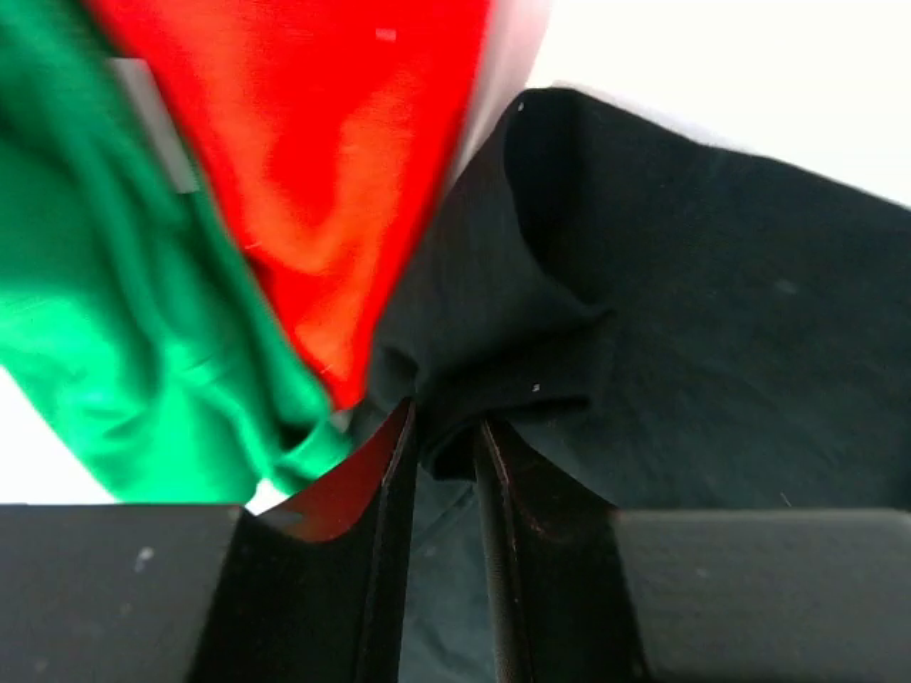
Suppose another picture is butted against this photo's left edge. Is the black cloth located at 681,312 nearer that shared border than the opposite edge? no
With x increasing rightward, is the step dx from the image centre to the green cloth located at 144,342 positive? no
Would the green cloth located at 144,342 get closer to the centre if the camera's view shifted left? yes
